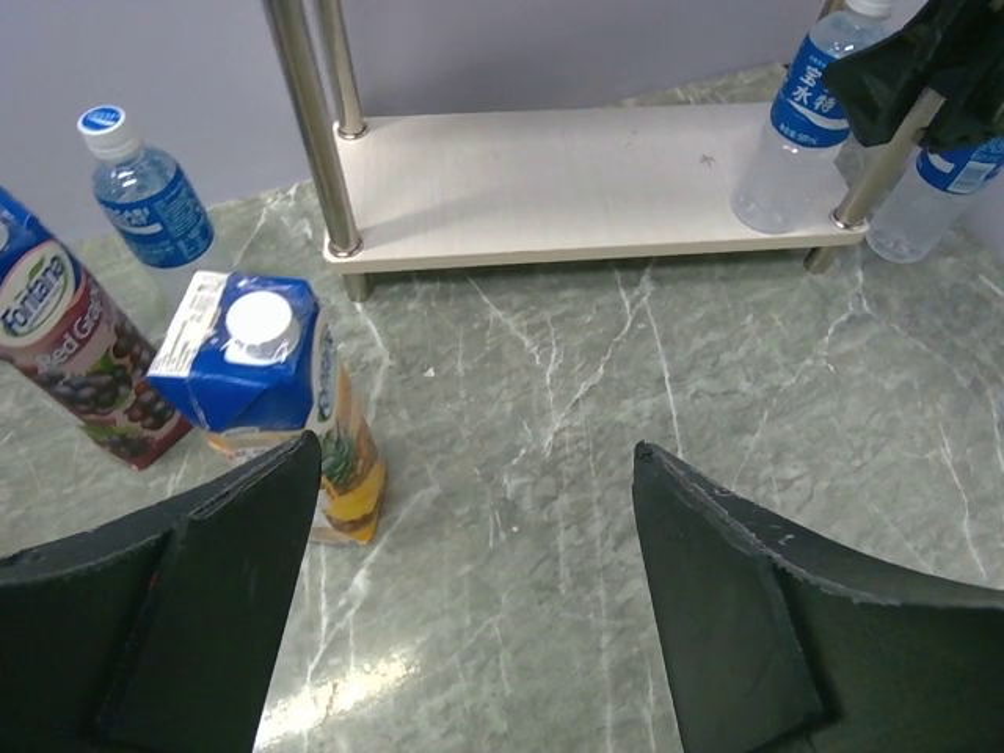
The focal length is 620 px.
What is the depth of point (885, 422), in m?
0.531
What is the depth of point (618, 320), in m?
0.583
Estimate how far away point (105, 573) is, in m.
0.070
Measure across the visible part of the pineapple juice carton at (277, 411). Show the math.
Real size ~ 8.1 cm
Edge pixels: (230, 458), (336, 355)
Size in pixels = sqrt((336 - 230)**2 + (458 - 355)**2) = 148 px
